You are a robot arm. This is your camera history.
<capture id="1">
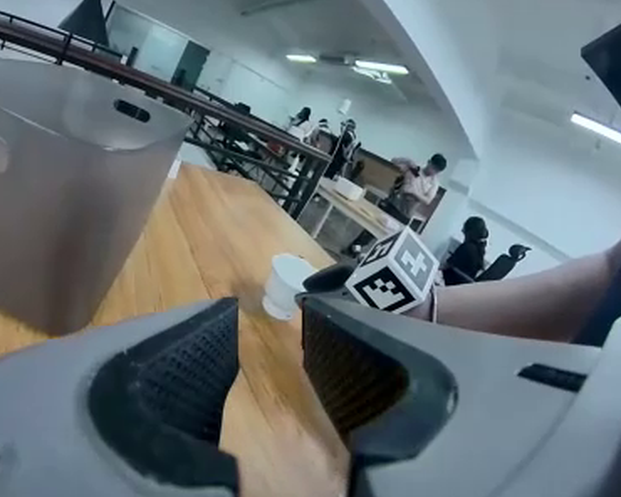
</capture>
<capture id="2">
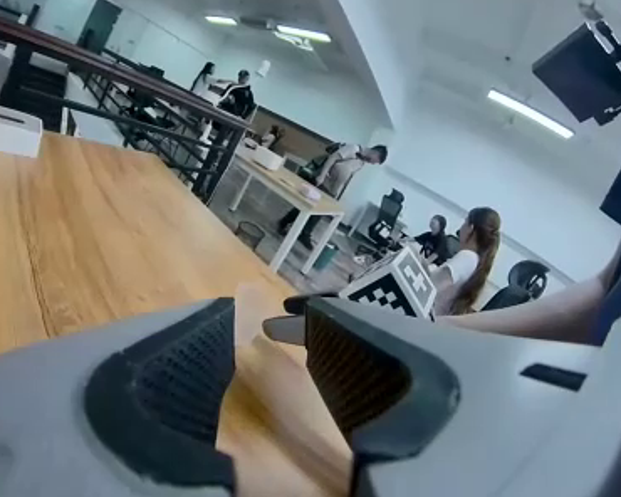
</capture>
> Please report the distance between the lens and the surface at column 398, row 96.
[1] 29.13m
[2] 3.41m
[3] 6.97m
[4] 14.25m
[2] 3.41m
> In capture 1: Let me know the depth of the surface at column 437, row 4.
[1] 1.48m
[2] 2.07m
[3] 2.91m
[1] 1.48m
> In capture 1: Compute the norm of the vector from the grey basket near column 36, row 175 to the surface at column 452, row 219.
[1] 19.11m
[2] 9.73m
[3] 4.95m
[3] 4.95m
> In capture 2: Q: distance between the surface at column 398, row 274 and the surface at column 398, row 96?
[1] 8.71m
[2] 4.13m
[2] 4.13m
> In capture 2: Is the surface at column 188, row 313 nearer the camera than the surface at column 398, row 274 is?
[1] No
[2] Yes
[2] Yes
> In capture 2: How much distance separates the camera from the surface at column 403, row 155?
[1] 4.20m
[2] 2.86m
[1] 4.20m
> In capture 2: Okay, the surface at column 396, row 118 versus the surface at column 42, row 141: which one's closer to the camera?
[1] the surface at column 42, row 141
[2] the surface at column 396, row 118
[1] the surface at column 42, row 141
